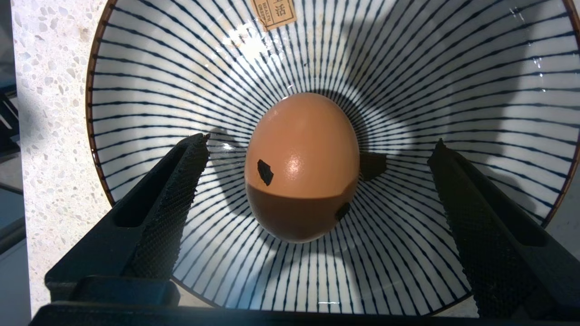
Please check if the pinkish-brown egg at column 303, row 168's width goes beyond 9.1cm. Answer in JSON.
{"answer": false}

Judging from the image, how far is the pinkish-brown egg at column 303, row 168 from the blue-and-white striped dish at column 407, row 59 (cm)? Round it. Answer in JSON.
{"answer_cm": 6}

